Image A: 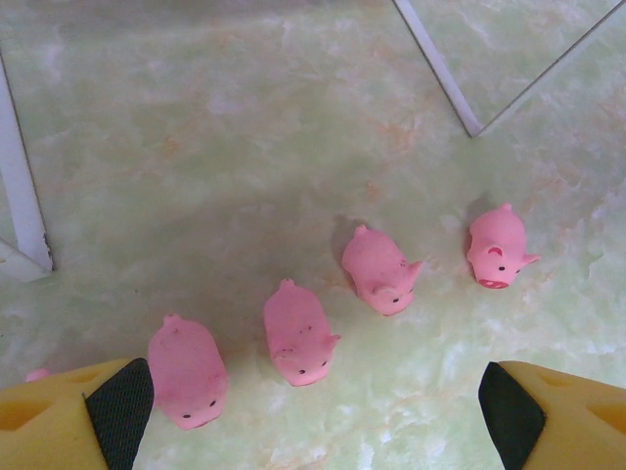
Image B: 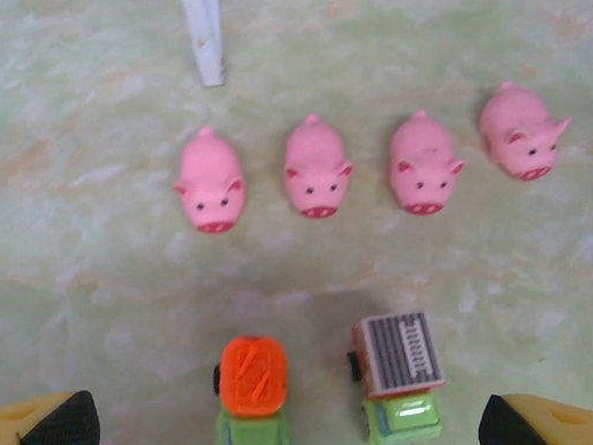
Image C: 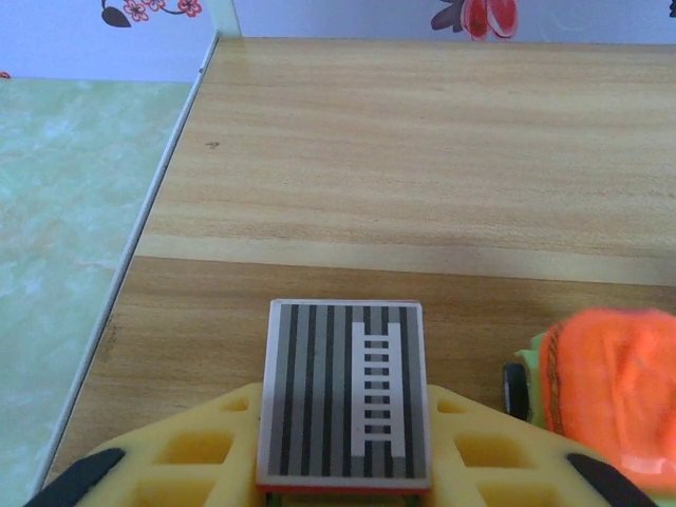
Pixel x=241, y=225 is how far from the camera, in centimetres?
13.4
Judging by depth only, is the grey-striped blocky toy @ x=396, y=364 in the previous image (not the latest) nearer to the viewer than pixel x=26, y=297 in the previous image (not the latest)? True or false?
true
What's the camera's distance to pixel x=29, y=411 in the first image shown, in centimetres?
6.6
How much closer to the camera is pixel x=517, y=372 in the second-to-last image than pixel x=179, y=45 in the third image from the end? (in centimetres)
4.2
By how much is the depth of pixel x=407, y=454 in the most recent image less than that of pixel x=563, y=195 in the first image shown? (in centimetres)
21.9
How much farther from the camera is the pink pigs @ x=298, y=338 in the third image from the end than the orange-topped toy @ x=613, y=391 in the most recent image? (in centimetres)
10.3
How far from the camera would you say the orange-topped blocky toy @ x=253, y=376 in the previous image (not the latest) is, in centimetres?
16.7
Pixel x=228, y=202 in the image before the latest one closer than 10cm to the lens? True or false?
false
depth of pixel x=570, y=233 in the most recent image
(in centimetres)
12.9
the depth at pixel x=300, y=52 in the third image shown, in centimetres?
18.2
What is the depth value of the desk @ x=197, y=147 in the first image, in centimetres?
22.4
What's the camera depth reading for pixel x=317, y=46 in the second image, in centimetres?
28.2
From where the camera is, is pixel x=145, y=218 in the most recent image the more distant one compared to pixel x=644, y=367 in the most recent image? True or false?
true
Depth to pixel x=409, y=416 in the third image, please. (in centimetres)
6.2
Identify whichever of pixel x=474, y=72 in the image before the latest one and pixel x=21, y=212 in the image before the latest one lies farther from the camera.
pixel x=474, y=72 in the image before the latest one
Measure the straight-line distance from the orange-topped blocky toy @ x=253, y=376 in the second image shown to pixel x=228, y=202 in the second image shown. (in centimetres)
8.3
